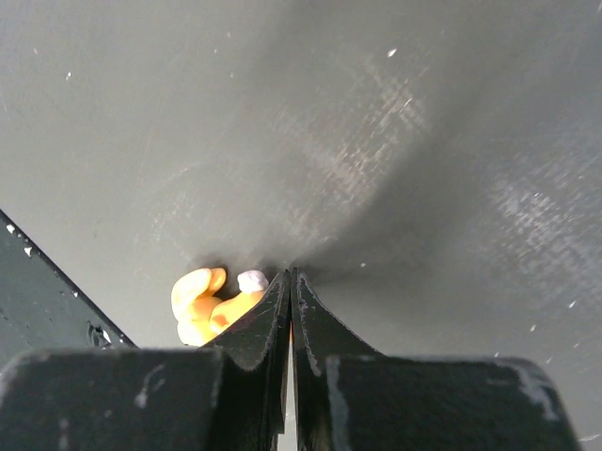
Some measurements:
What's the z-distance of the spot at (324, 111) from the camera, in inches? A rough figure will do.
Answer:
5
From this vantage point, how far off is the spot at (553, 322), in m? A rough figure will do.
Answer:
0.12
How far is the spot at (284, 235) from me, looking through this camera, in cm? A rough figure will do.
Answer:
15
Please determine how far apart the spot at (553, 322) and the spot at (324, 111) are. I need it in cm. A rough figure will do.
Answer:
10
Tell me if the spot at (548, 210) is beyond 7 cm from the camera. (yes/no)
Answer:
yes
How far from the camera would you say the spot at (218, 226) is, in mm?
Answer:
158
